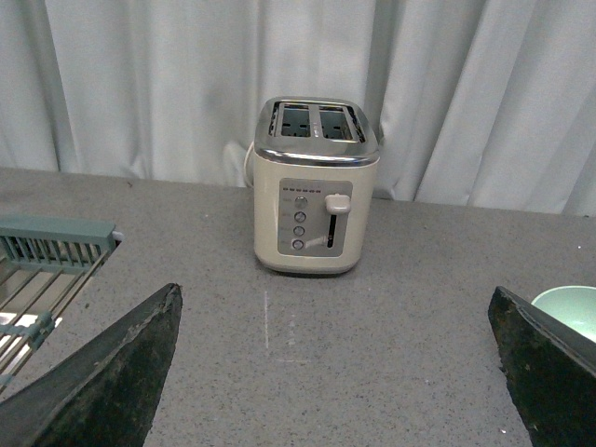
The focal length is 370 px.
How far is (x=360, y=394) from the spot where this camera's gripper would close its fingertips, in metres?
0.314

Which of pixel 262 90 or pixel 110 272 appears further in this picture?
pixel 262 90

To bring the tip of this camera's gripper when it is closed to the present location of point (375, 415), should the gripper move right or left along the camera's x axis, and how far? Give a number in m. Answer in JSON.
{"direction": "right", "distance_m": 0.065}

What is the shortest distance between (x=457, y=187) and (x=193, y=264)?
0.494 metres

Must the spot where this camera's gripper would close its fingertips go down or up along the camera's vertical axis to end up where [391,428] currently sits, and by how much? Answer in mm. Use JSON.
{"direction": "down", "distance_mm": 169}

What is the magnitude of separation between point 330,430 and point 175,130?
1.858 feet

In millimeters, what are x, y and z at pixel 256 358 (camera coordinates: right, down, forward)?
(-45, 140, 402)

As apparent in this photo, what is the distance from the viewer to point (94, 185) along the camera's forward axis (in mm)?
714

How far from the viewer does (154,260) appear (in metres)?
0.532

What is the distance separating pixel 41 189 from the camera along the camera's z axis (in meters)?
0.692

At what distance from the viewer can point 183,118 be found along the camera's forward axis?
67.3 cm

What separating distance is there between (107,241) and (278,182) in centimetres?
32.1

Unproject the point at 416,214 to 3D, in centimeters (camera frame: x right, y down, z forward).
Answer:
(21.9, -2.7, 68.4)

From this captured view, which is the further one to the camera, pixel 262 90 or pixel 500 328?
pixel 262 90

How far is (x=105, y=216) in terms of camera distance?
2.055 feet

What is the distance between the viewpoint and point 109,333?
3.00 inches

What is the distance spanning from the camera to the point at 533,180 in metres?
0.674

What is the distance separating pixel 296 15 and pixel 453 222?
1.429ft

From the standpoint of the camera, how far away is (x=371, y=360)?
40.8cm

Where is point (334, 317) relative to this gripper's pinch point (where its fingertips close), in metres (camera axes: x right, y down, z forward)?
(0.035, 0.090, 0.358)

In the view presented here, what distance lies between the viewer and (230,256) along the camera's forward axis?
548 mm

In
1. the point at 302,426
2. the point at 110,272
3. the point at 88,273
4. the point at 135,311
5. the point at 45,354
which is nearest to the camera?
the point at 135,311

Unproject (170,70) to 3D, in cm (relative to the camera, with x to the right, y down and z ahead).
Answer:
(-21.5, -26.9, 62.5)

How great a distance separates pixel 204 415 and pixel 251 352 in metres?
0.082

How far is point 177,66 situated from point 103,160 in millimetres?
249

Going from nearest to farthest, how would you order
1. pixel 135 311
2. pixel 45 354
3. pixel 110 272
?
pixel 135 311 < pixel 45 354 < pixel 110 272

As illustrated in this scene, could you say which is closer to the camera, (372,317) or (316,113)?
(372,317)
